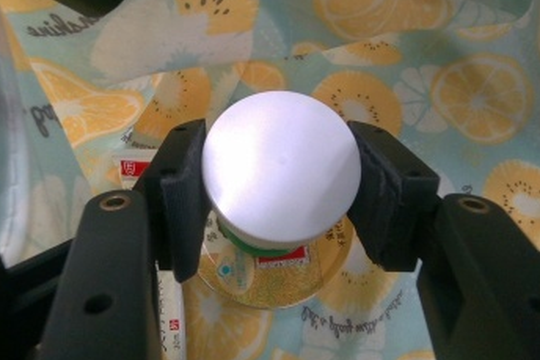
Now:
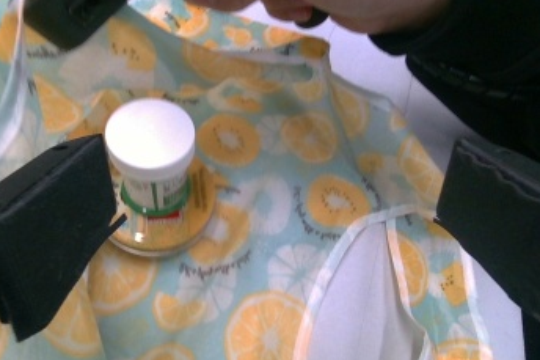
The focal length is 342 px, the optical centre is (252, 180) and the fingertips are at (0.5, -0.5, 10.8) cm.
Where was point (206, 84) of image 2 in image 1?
[339, 41]
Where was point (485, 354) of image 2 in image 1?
out of view
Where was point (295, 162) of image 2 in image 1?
[460, 143]
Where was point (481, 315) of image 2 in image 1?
out of view
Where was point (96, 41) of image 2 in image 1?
out of view
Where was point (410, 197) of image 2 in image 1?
out of view
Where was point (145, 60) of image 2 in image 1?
[238, 13]
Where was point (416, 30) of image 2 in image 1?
out of view
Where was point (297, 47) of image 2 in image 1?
out of view
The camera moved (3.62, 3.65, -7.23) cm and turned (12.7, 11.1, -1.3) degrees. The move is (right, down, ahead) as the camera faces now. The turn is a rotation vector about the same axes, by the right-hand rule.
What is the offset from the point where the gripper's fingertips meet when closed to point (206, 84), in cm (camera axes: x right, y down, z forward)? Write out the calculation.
Match in image 1: (339, 41)
Lens distortion: small
Corrected for the turn = (339, 41) rotated by (-12.7, -11.1, 1.3) degrees = (270, 127)
Disparity in x = 270 - 206 = 64 px
Pixels from centre = 270 - 252 = 18 px
Depth = (focal length * move right - pixels from centre * move ahead) / disparity = (342 * 3.62 - 18 * (-7.23)) / 64 = (1238.04 - (-130.14)) / 64 = 1368.18 / 64 = 21.4 cm
Right of the camera = (x - centre x) * depth / focal length = (206 - 252) * 21.4 / 342 = -2.9 cm
Down from the camera = (y - centre y) * depth / focal length = (84 - 180) * 21.4 / 342 = -6.0 cm
From the fingertips = (right, down, depth) - fingertips = (-2.9, -6.0, 21.4) - (0.5, -0.5, 10.8) = (-3.4, -5.5, 10.6) cm
Is that point where the fingertips would close? no
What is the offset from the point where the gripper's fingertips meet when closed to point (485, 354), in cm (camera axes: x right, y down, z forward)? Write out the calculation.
Match in image 1: out of view, so can't triangulate
Depth by eye ≈ 20.2 cm
Right of the camera ≈ 13.9 cm
Down from the camera ≈ 10.4 cm
From the fingertips = (right, down, depth) - fingertips = (13.9, 10.4, 20.2) - (0.5, -0.5, 10.8) = (13.4, 10.9, 9.4) cm
Is that point where the fingertips would close? no
